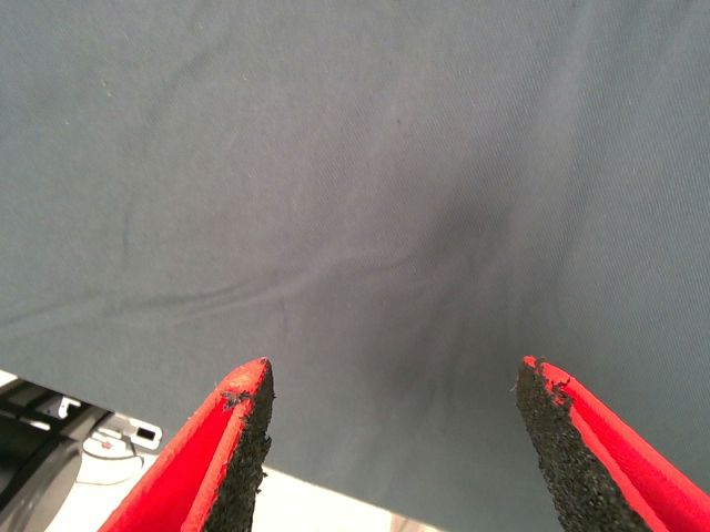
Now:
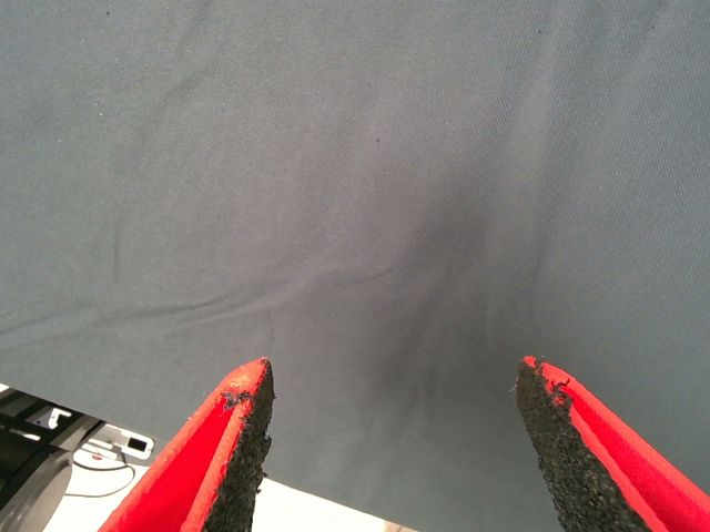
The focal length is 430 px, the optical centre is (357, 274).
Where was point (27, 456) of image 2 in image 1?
[37, 445]
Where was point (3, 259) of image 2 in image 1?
[10, 246]
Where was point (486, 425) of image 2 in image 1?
[506, 420]
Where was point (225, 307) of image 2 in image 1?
[238, 296]
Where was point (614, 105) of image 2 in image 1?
[651, 84]
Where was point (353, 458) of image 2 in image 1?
[368, 452]
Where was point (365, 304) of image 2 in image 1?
[383, 294]
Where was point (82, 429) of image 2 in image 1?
[92, 418]
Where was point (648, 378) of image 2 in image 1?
[677, 373]
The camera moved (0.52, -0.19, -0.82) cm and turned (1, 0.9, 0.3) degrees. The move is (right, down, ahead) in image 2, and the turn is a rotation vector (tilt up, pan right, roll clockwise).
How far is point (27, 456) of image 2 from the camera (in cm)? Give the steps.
In image 1: (37, 445)
Lens distortion: small
Corrected for the turn = (37, 445) rotated by (-1, -0.9, -0.3) degrees = (25, 458)
Shift in x = 25 − 27 = -2 px, too small to triangulate
Depth by eye ≈ 47.0 cm
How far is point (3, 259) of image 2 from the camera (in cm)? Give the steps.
In image 1: (10, 246)
Lens distortion: small
Corrected for the turn = (10, 246) rotated by (-1, -0.9, -0.3) degrees = (-1, 255)
Shift in x = -1 − 3 = -4 px, too small to triangulate
Depth by eye ≈ 19.8 cm
